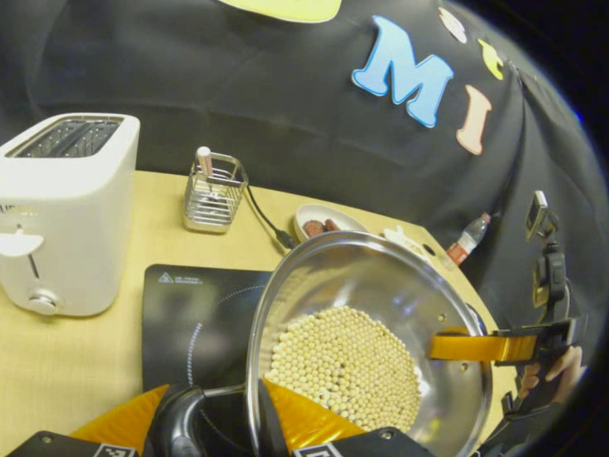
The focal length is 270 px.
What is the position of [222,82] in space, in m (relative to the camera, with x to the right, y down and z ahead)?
(-0.129, -0.330, 0.434)

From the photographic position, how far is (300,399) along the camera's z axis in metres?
0.105

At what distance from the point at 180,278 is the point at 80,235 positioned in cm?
12.3

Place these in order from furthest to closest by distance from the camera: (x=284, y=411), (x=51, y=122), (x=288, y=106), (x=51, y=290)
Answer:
(x=288, y=106) → (x=51, y=122) → (x=51, y=290) → (x=284, y=411)

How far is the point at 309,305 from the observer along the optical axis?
9.49 inches

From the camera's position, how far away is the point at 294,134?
1.925 feet

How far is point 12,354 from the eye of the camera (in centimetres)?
9.9

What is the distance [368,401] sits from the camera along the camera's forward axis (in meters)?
0.190

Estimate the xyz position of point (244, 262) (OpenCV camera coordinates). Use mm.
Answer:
(-88, 57, 379)

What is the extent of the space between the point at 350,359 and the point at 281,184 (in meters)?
0.523

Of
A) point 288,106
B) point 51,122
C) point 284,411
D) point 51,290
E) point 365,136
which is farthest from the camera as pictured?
point 365,136

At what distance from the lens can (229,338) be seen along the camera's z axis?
0.209 m

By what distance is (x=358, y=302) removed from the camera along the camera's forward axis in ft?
0.926

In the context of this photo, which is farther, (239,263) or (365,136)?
(365,136)

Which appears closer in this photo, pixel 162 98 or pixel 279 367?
pixel 279 367

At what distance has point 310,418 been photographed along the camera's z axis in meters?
0.088

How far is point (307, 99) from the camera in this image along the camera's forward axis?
54.0cm

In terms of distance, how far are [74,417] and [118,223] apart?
8.24 inches

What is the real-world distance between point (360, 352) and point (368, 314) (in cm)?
5.8

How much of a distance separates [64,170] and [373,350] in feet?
1.060

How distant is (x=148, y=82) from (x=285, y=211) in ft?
1.350

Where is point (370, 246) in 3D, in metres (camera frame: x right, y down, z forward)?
(0.067, 0.019, 0.263)

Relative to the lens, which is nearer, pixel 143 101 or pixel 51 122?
pixel 51 122
